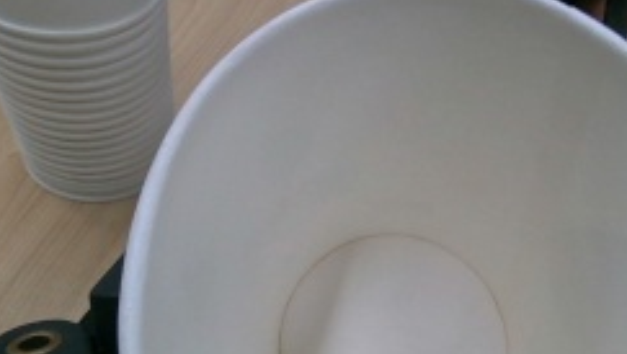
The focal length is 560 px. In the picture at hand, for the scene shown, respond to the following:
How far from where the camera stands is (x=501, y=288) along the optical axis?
0.377 feet

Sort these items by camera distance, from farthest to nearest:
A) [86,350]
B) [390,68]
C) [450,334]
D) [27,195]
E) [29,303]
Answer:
1. [27,195]
2. [29,303]
3. [450,334]
4. [390,68]
5. [86,350]

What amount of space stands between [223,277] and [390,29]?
4.6cm

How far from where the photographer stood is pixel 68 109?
22.7 centimetres

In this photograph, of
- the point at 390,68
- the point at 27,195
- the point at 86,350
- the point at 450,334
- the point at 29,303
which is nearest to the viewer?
the point at 86,350

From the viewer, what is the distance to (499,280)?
11.6cm

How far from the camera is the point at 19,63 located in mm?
211

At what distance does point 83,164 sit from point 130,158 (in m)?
0.019

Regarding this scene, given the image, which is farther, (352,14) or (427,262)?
(427,262)

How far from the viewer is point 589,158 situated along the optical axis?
8.5 cm

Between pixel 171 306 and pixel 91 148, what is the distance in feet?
0.618

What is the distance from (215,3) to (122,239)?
0.622ft

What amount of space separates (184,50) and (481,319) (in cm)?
27.8

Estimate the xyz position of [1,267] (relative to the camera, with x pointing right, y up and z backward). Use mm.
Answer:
(-132, -39, -243)

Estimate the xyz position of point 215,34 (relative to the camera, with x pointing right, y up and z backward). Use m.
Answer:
(-0.060, 0.088, -0.363)

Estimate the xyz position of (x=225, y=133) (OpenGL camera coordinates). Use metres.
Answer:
(-0.012, 0.006, -0.079)

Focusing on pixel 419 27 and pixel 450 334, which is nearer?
pixel 419 27

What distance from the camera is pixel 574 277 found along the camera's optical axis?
92 millimetres

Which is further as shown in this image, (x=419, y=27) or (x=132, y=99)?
(x=132, y=99)

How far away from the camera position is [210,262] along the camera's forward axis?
8.4cm

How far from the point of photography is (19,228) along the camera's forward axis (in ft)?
0.840

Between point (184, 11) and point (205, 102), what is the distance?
32.2cm

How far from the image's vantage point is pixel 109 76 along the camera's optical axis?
0.221 metres
